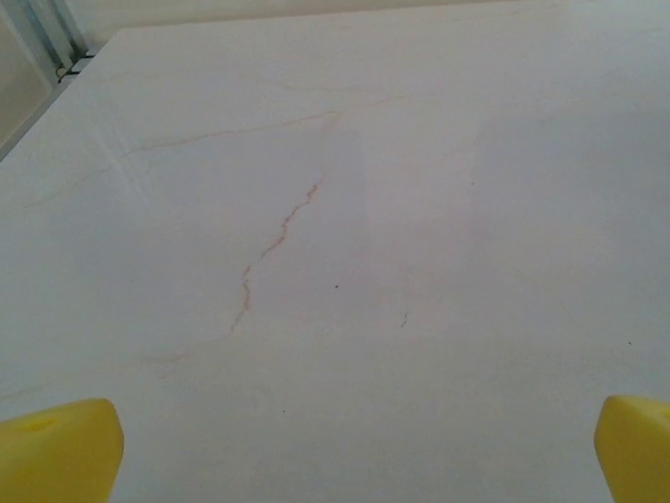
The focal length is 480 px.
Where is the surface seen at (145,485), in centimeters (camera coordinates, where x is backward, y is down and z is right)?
(-15.9, 7.7, -6.3)

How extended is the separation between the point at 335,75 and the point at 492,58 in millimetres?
106

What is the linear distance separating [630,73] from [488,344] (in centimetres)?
21.9

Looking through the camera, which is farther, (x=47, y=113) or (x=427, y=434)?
(x=47, y=113)

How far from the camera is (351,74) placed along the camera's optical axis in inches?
12.74

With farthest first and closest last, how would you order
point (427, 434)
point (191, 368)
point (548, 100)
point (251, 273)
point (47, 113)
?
point (47, 113) → point (548, 100) → point (251, 273) → point (191, 368) → point (427, 434)

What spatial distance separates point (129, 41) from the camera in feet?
1.34

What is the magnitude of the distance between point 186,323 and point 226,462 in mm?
63

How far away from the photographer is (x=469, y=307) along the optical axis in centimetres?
18.8

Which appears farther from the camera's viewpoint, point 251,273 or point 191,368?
point 251,273

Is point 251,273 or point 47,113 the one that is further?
point 47,113

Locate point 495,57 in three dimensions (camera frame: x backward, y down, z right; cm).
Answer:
(-31.5, -13.0, 10.8)

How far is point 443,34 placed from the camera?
34.6 cm

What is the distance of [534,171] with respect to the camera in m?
0.24

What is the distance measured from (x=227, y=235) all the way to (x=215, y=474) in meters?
0.11

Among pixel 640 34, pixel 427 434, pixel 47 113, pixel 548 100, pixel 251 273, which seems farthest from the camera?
pixel 47 113

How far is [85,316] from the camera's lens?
0.695 feet

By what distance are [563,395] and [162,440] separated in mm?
140

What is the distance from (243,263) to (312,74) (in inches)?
6.72

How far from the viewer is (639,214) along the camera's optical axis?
20.9 centimetres

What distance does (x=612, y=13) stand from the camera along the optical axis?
337 mm

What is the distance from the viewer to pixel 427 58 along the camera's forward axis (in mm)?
325

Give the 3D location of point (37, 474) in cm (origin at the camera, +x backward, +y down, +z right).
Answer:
(-7.4, 3.4, -4.5)
